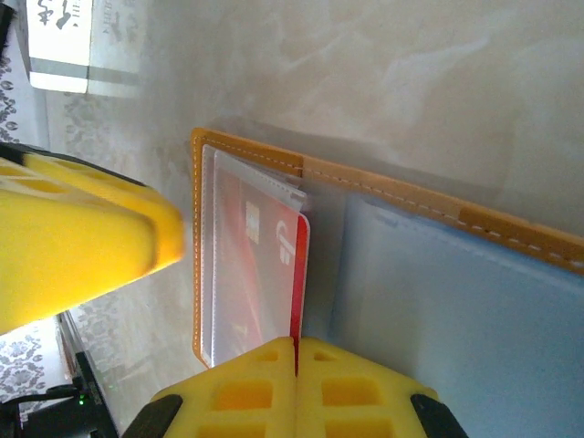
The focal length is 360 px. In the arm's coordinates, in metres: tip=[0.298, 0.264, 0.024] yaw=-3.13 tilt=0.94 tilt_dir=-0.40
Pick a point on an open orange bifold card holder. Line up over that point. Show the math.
Open orange bifold card holder: at (411, 195)
Going straight down, the gripper lands at: (327, 345)
Offset right in the image ≈ 0.024 m
Offset up in the image ≈ 0.043 m
Image right, in the arm's axes = (cos(yaw), sin(yaw)) = (cos(-3.13), sin(-3.13)) = (-1.000, -0.012)
Image up, in the arm's axes = (-sin(yaw), cos(yaw)) = (0.012, -1.000)
Move = offset right · image right + offset up · image up = 0.024 · (-1.000, -0.012) + 0.043 · (0.012, -1.000) = (-0.023, -0.043) m
Goal = tip + move = (0.298, 0.264) + (-0.023, -0.043) = (0.275, 0.221) m
Distance to move = √((-0.023)² + (-0.043)²) = 0.049 m
Lined up already (within 0.02 m)? 0.049 ≥ 0.02, so no
